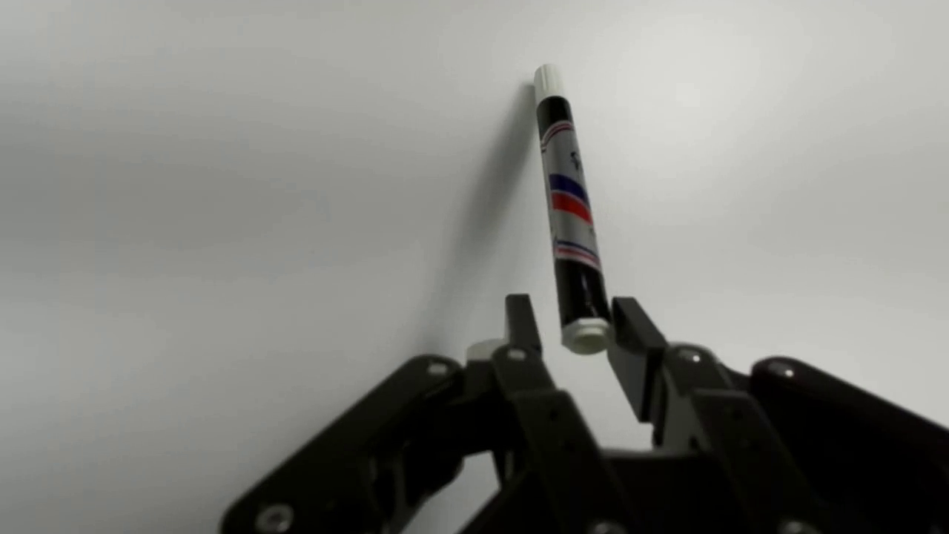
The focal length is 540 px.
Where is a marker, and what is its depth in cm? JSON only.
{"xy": [584, 327], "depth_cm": 15.5}
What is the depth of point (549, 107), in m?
0.22
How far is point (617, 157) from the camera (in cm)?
25.7
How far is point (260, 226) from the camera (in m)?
0.22
